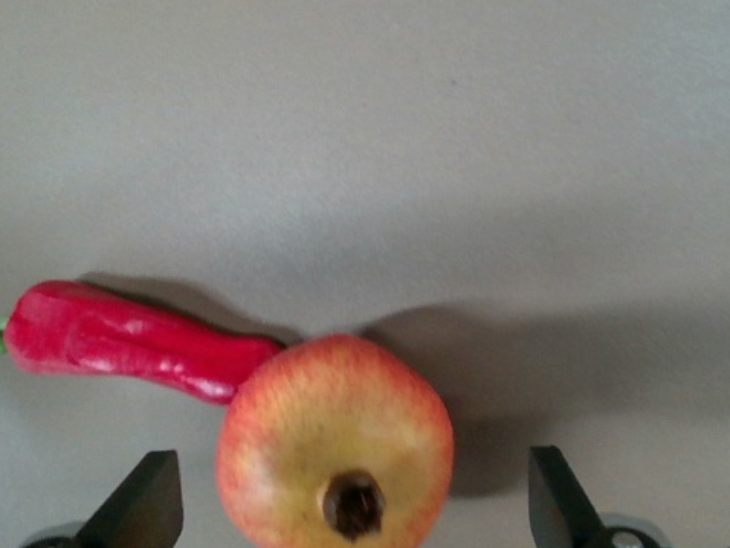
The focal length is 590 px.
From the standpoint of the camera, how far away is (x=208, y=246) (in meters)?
0.250

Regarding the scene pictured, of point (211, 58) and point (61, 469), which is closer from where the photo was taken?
point (211, 58)

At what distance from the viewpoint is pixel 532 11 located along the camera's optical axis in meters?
0.184

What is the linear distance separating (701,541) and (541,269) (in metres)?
0.105

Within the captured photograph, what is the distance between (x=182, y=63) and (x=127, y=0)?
0.124ft

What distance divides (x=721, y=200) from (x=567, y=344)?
0.067m

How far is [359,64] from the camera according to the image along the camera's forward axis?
0.690 feet

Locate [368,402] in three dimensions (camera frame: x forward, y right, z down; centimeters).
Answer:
(17.1, 0.1, 3.7)

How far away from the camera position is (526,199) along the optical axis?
0.645ft

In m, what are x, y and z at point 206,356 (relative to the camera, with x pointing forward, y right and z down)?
(0.227, -0.059, 0.031)

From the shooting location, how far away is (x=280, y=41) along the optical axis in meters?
0.221

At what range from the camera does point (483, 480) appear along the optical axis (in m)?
0.222

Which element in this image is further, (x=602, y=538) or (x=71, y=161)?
(x=71, y=161)

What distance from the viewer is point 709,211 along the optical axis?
6.90 inches

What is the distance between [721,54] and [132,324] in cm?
22.4

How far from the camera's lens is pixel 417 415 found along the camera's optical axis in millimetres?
174

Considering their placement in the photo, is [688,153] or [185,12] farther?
[185,12]
